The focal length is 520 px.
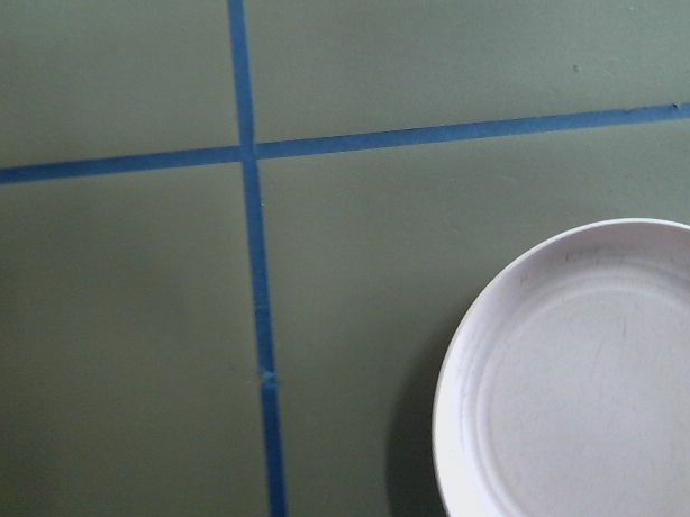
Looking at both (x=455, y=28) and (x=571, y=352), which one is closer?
(x=571, y=352)

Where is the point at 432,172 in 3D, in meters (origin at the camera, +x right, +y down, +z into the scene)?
(0.053, -0.052, 0.316)

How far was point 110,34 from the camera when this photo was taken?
0.316 meters

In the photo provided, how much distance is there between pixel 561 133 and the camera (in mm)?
319

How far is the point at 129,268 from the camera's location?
1.009 ft

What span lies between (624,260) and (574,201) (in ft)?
0.148

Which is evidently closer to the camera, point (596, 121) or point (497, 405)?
point (497, 405)

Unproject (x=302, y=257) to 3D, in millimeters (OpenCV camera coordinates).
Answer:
(-25, 0, 310)

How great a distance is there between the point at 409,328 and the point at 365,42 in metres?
0.175

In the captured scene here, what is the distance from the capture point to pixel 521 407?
297 millimetres

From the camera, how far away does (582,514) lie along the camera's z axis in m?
0.290

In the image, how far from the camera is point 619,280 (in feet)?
0.985

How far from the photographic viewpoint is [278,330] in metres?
0.307

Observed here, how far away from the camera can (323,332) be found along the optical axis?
30.8cm

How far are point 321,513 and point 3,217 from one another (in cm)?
25.3

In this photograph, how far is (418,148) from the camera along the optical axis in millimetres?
316

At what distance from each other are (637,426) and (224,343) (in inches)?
9.55

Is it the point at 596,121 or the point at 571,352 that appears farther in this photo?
the point at 596,121

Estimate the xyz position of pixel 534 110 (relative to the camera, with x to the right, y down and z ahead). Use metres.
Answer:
(0.116, -0.090, 0.319)

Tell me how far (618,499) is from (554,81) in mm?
248

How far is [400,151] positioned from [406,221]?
43 millimetres
